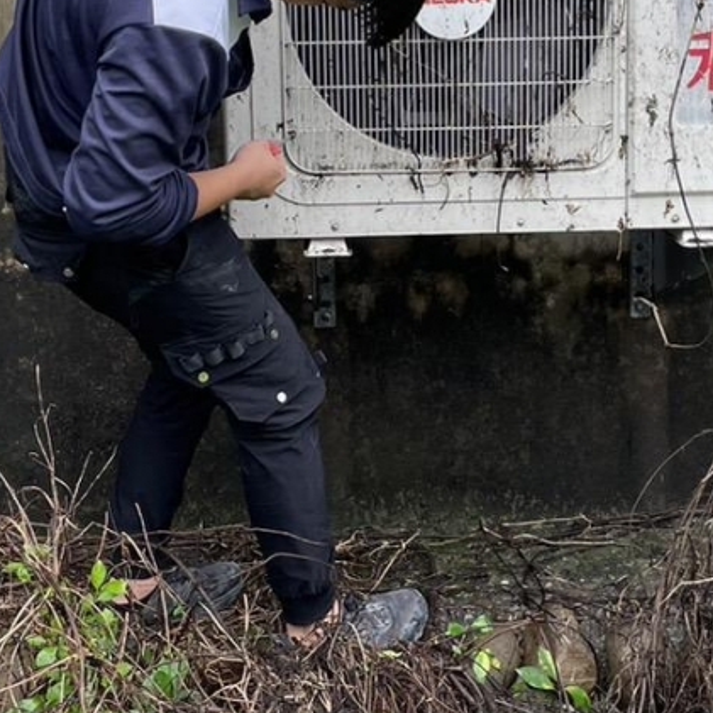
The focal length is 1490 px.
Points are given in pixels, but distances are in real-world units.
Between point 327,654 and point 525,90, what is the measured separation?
4.13 feet

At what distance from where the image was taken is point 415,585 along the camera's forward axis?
3.70m

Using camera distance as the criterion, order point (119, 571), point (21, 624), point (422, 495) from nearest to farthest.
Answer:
1. point (21, 624)
2. point (119, 571)
3. point (422, 495)

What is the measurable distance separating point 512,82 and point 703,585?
3.76ft

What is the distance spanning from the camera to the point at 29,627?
9.41 ft

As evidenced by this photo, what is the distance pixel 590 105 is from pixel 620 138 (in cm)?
10

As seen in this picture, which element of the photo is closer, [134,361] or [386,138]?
[386,138]

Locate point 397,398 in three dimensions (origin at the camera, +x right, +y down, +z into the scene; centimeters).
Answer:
(11, 11, 392)

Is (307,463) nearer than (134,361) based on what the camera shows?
Yes

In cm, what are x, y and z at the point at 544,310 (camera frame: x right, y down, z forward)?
(49, -12, 389)

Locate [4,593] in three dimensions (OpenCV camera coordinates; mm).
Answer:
(-678, 453, 2986)

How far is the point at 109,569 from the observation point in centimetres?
319

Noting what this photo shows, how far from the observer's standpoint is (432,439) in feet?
13.0

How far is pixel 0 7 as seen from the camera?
12.1 feet

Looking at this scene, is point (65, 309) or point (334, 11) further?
point (65, 309)

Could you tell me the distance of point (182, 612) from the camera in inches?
125

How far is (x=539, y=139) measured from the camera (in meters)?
3.24

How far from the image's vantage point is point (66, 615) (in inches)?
114

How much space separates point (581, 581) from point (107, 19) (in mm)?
1809

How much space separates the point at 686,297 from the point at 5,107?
1838 millimetres

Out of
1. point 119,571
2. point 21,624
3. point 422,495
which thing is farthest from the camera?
point 422,495

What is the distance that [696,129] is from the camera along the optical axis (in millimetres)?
3251

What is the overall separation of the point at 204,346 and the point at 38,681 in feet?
2.34
